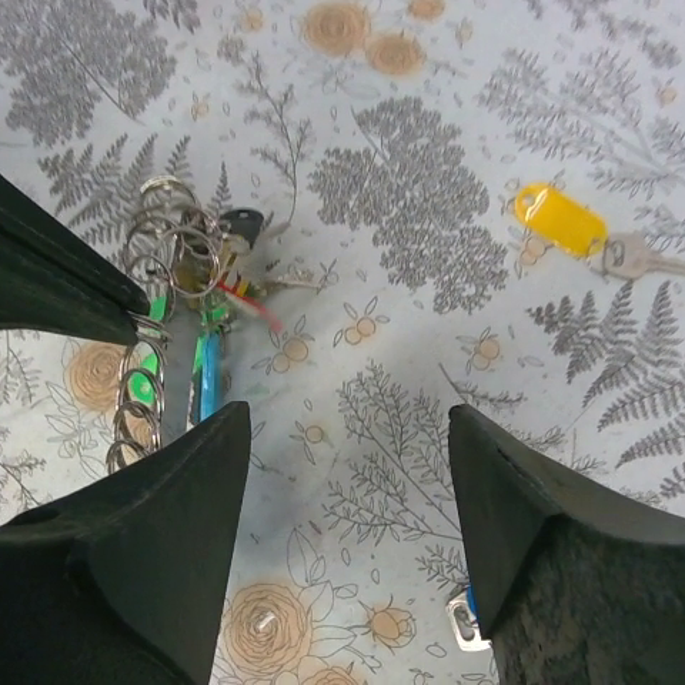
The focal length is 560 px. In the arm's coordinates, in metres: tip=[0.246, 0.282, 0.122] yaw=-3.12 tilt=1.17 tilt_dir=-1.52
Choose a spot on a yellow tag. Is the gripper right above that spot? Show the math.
Yellow tag: pixel (560, 219)
Going straight down, the gripper lands at: (371, 460)
Gap right in the picture: about 0.096 m
Gap up in the picture: about 0.115 m
Picture right, in the arm's axes = (cos(yaw), sin(yaw)) = (cos(-3.12), sin(-3.12)) = (-1.000, -0.022)
Picture up, in the arm's axes = (-sin(yaw), cos(yaw)) = (0.022, -1.000)
Move = gap right * picture right + gap up * picture up = 0.096 * (-1.000, -0.022) + 0.115 * (0.022, -1.000) = (-0.093, -0.117) m
New position = tip + move = (0.246, 0.282) + (-0.093, -0.117) = (0.153, 0.165) m
Length of the move = sqrt((-0.093)^2 + (-0.117)^2) = 0.149 m
Lined up (within 0.02 m)? 0.149 >= 0.02, so no
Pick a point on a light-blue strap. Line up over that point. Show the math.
Light-blue strap: pixel (207, 377)
Going straight down, the gripper lands at: (371, 460)
Gap right in the picture: about -0.077 m
Gap up in the picture: about 0.039 m
Picture right, in the arm's axes = (cos(yaw), sin(yaw)) = (cos(-3.12), sin(-3.12)) = (-1.000, -0.022)
Picture up, in the arm's axes = (-sin(yaw), cos(yaw)) = (0.022, -1.000)
Move = gap right * picture right + gap up * picture up = -0.077 * (-1.000, -0.022) + 0.039 * (0.022, -1.000) = (0.078, -0.037) m
New position = tip + move = (0.246, 0.282) + (0.078, -0.037) = (0.324, 0.245) m
Length of the move = sqrt(0.078^2 + (-0.037)^2) = 0.086 m
Lined up before the move (within 0.02 m)? 0.086 >= 0.02, so no
